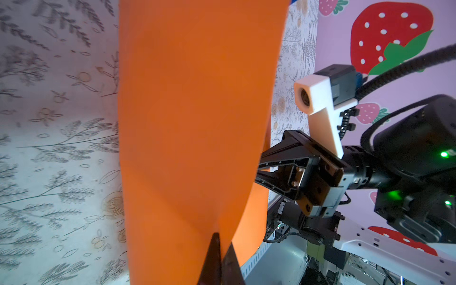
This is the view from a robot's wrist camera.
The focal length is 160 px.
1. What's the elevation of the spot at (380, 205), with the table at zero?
0.208 meters
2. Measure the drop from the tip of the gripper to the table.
0.139 meters
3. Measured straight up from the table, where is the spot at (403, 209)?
0.227 meters
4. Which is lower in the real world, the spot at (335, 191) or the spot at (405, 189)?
the spot at (335, 191)
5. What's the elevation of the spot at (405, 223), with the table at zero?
0.230 meters
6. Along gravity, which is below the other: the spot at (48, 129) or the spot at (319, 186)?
the spot at (48, 129)
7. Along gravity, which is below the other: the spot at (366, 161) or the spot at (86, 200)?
the spot at (86, 200)
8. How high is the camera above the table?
0.198 meters
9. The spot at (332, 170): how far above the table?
0.164 meters
